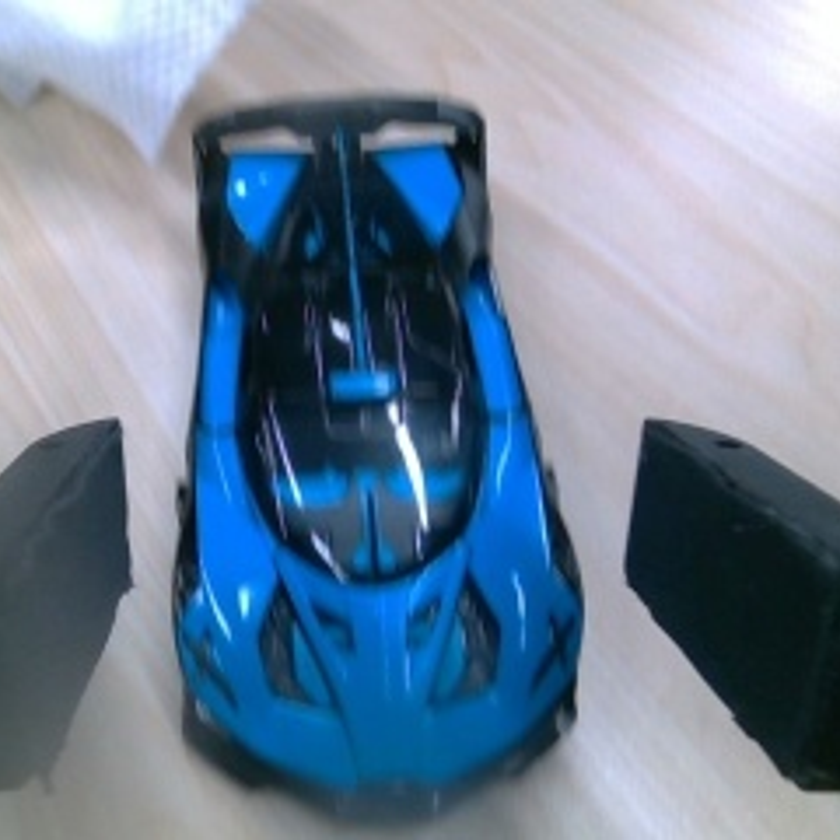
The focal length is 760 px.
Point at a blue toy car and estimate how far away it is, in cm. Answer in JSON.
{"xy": [379, 596], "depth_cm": 12.2}
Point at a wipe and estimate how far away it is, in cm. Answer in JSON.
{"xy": [120, 54], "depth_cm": 18.8}
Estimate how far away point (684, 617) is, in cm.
8.4
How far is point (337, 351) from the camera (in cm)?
14.1
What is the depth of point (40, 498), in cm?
7.5
